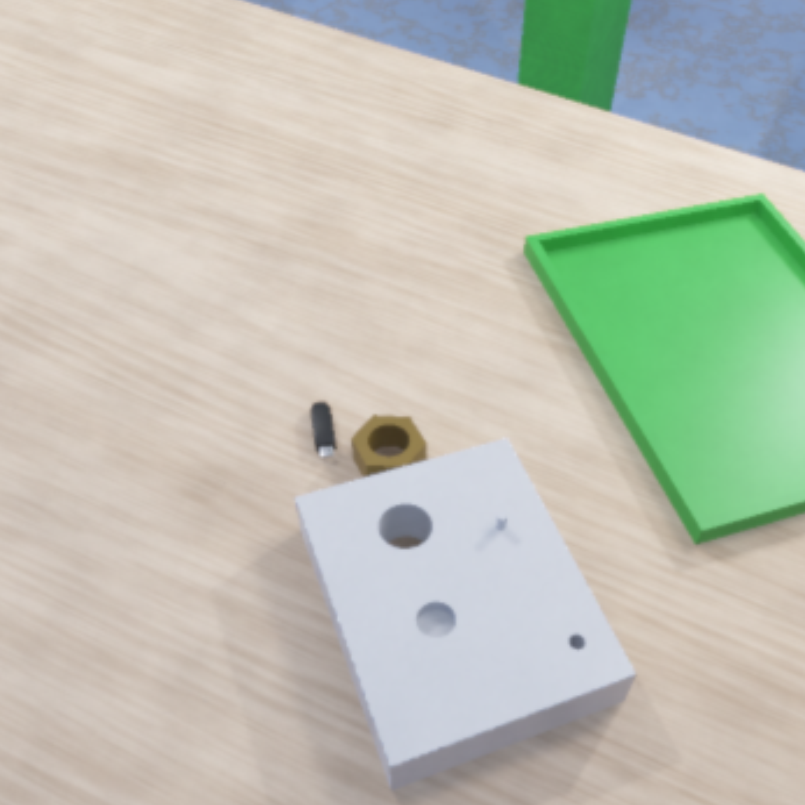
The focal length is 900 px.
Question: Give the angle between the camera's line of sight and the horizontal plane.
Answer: 48°

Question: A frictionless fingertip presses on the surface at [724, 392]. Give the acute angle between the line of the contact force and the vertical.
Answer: 0°

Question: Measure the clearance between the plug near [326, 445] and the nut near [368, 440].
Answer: 1 centimeter

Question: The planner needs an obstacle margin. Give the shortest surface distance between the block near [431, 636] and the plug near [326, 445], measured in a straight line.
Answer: 4 centimeters

